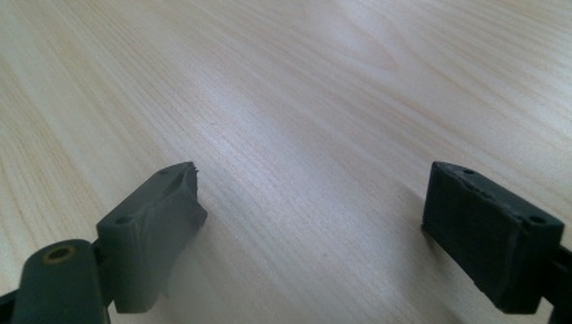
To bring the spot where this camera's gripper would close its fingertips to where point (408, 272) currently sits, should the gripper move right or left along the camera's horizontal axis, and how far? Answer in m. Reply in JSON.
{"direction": "right", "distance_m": 0.031}

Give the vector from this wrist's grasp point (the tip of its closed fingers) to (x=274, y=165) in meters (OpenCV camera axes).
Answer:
(-0.013, -0.005, 0.001)

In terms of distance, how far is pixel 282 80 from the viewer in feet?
0.44

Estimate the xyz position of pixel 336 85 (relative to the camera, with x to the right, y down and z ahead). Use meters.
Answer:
(0.023, -0.034, 0.133)

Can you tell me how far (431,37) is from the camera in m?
0.15

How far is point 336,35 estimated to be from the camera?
149 millimetres

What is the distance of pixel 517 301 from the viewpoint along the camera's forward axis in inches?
2.44

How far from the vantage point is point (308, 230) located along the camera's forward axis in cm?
10.2

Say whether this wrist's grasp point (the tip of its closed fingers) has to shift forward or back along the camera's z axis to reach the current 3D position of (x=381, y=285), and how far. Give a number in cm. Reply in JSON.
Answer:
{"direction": "back", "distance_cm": 1.9}

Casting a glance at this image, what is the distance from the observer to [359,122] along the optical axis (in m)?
0.12

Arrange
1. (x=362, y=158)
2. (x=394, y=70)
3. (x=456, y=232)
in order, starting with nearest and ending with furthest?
(x=456, y=232) → (x=362, y=158) → (x=394, y=70)

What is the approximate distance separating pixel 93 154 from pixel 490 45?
0.19 m

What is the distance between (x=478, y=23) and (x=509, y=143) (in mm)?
75

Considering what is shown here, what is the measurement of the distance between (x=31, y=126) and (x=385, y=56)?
161 millimetres

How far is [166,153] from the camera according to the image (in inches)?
4.59

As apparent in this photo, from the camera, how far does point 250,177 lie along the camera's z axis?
4.38 inches

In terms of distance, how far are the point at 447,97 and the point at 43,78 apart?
185 mm

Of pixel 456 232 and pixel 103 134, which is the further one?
pixel 103 134

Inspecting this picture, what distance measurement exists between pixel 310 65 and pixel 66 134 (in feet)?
0.36

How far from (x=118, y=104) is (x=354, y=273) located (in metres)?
0.12

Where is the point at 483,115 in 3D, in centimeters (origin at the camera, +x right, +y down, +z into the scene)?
(8.5, -2.0, 12.5)

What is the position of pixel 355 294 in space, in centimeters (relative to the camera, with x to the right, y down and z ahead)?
(2.2, 4.2, 9.2)

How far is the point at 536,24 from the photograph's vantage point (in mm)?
152

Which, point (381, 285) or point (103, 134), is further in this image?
point (103, 134)

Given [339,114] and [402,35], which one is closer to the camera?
[339,114]

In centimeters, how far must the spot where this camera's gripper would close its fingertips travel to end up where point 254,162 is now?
2.2

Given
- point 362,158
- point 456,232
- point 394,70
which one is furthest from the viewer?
point 394,70
